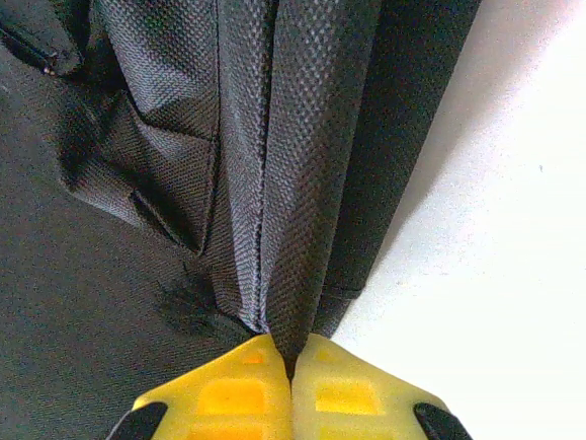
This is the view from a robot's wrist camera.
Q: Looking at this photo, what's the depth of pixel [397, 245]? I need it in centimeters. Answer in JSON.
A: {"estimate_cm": 11.8}
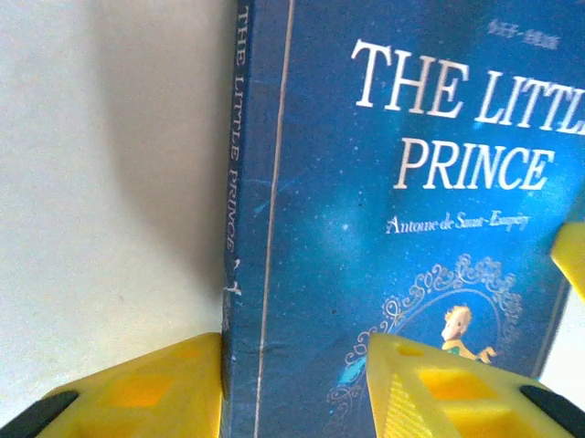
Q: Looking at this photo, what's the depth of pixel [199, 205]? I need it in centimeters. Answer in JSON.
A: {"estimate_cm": 8.9}
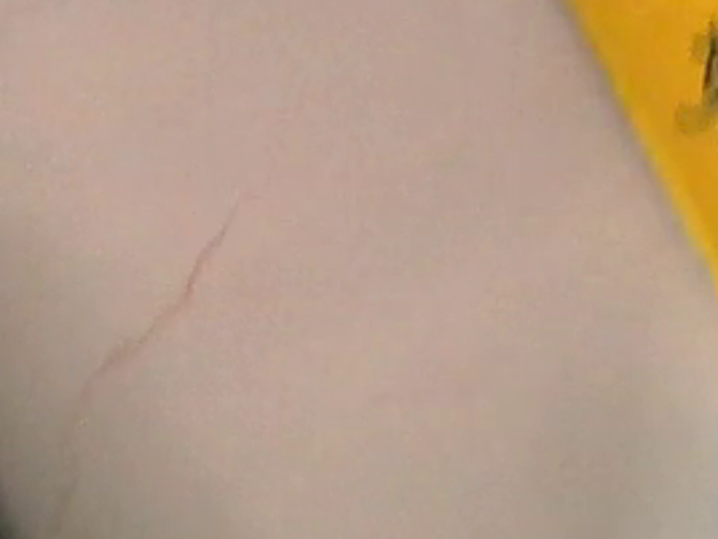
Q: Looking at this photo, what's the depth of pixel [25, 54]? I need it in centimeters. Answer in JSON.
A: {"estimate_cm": 26.1}
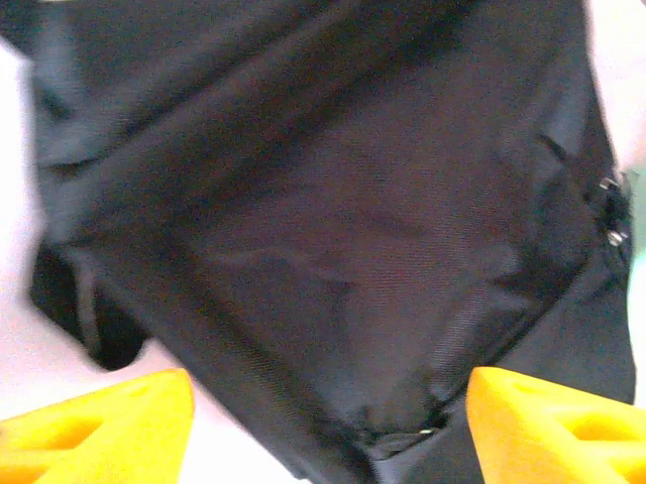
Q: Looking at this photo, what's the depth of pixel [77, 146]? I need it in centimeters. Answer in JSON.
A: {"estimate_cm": 11.6}
